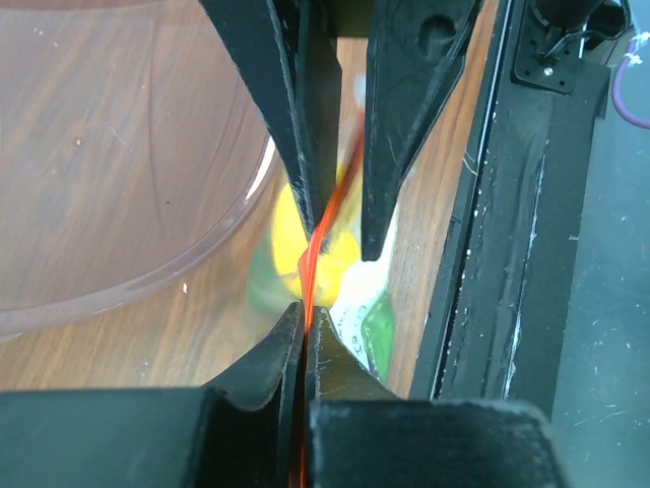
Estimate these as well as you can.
Between pixel (x=140, y=221) and pixel (x=284, y=63), which is nearer the lens? Answer: pixel (x=284, y=63)
I'd like to know which is nearer the camera: pixel (x=117, y=266) or pixel (x=579, y=125). Answer: pixel (x=117, y=266)
Give me the direct distance from pixel (x=411, y=133) to pixel (x=140, y=221). Roughly is fine. Answer: about 335 millimetres
Tell me the distance between the camera and pixel (x=411, y=133). Roughly is fine. Answer: about 101 millimetres
Quick check: how far is pixel (x=434, y=161) from pixel (x=117, y=266)? Roughly is fine. Answer: about 326 millimetres
Say which is nearer to the lens: pixel (x=122, y=343) or pixel (x=434, y=161). Answer: pixel (x=122, y=343)
